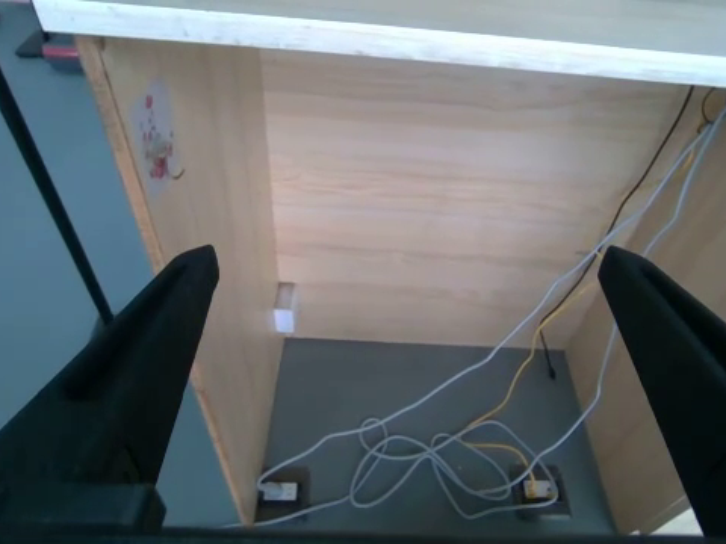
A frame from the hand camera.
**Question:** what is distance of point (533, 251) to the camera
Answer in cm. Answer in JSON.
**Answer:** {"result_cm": 112.9}

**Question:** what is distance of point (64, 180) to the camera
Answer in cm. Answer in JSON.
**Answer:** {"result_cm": 165.6}

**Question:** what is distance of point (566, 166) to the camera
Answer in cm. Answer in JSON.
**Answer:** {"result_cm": 97.2}

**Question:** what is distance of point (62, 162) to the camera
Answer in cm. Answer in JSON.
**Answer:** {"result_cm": 170.4}

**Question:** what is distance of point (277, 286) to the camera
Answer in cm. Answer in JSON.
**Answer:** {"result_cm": 119.1}

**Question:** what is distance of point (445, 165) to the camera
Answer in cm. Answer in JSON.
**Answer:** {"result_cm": 97.5}

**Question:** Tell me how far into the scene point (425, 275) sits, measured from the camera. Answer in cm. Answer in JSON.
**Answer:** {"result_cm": 119.6}

